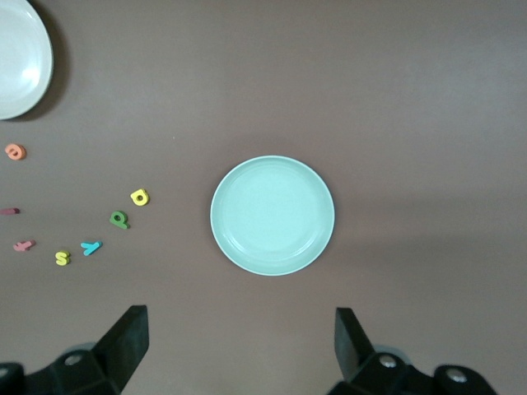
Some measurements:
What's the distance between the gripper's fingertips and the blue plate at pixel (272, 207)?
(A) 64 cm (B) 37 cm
B
